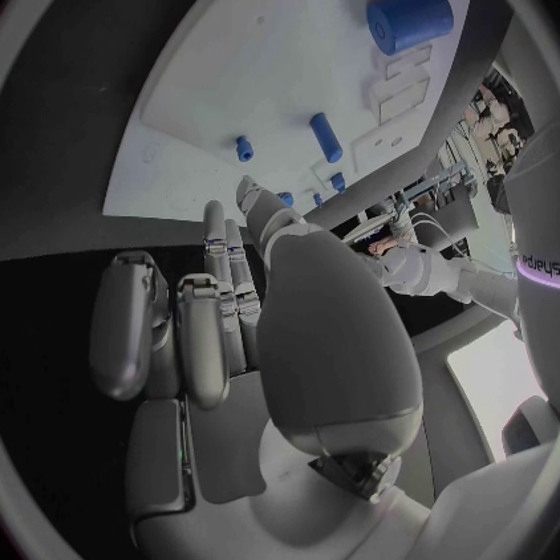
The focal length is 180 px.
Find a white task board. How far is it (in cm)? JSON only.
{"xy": [181, 153], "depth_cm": 13.5}
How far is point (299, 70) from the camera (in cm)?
10.4
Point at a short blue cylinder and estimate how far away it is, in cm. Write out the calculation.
Position in the image: (327, 138)
Edges: (316, 116), (337, 160)
Span in the image = √((337 − 316)² + (160 − 116)²) = 49 px
Real span ≈ 4.0 cm
Depth = focal length × real span / span in the image = 180 × 4.0 / 49 = 14.7 cm
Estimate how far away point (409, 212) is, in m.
1.246
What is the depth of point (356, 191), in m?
0.446
